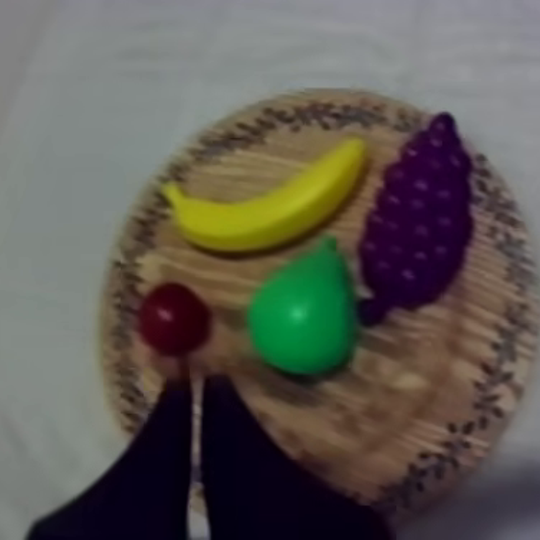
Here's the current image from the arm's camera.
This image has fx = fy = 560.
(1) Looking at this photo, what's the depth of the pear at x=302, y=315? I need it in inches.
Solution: 12.6
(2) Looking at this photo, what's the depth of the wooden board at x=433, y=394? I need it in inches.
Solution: 12.9
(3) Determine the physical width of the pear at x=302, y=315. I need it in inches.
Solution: 2.8
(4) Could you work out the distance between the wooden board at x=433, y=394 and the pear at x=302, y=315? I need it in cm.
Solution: 10.5
